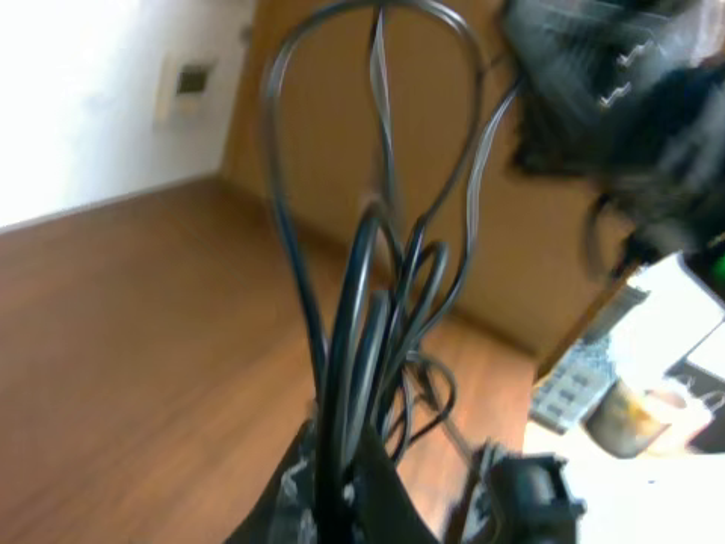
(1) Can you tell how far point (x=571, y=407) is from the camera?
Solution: 202.8 cm
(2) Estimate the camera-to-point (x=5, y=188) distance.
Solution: 66.3 cm
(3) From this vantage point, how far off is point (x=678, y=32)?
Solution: 22.8 cm
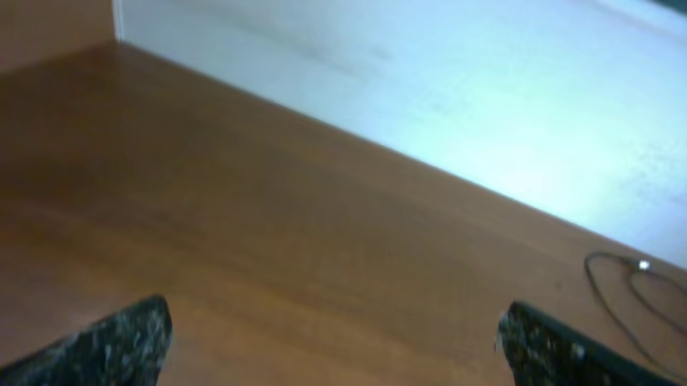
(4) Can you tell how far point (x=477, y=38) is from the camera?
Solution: 58.5 cm
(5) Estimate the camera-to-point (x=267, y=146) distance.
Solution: 59.3 cm
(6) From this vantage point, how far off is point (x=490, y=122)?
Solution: 66.2 cm
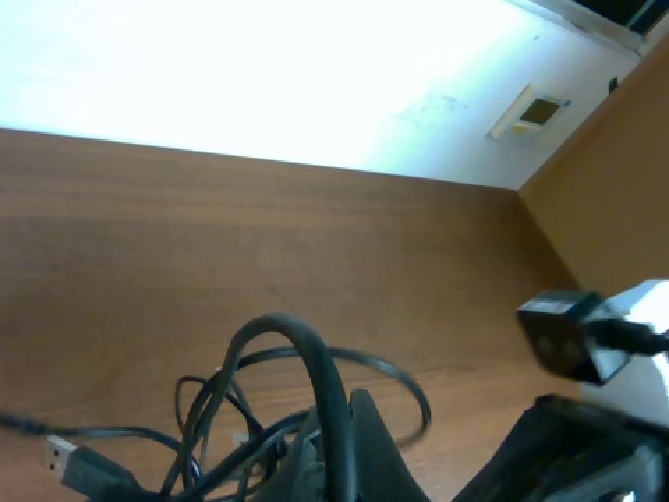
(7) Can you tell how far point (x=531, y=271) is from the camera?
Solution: 91.8 cm
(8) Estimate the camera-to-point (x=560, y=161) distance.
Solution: 101.3 cm
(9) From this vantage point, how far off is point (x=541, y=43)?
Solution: 75.0 cm
